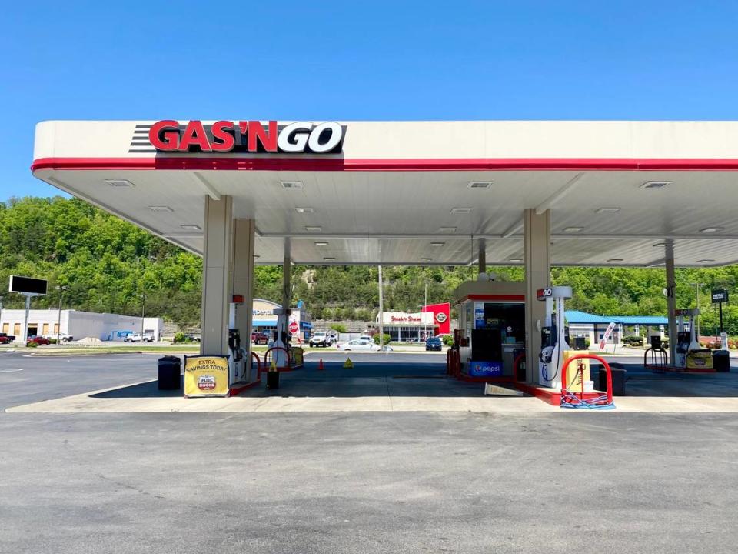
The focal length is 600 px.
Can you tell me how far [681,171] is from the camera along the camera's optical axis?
1377cm

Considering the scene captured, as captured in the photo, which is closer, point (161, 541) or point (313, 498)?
point (161, 541)

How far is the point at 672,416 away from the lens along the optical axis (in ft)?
43.8

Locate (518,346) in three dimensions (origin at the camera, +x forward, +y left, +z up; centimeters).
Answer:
(2158, -536, -250)

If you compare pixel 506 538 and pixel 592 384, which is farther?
pixel 592 384

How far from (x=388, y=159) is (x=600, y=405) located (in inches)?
304

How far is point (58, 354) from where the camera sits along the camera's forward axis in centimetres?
4469

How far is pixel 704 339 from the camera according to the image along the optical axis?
241 ft

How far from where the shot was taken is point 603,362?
14.7 meters

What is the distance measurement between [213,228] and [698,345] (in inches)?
912

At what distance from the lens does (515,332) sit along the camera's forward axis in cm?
2181

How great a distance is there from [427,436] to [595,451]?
279 cm

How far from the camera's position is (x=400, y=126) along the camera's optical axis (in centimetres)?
1384

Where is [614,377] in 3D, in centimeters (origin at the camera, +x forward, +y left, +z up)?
(1734, -708, -289)

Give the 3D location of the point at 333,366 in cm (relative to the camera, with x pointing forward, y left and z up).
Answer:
(3078, 183, -458)

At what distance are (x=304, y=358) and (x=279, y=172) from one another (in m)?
28.3

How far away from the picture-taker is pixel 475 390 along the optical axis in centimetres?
1850

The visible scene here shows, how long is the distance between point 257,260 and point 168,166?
19.5 metres

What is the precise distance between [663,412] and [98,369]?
24.8 m

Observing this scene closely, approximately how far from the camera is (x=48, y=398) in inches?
652

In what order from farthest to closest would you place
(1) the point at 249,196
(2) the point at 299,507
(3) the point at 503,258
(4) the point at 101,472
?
(3) the point at 503,258, (1) the point at 249,196, (4) the point at 101,472, (2) the point at 299,507

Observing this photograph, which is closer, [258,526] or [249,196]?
[258,526]

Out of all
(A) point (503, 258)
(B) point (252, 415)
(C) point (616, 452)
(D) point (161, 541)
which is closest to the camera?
(D) point (161, 541)
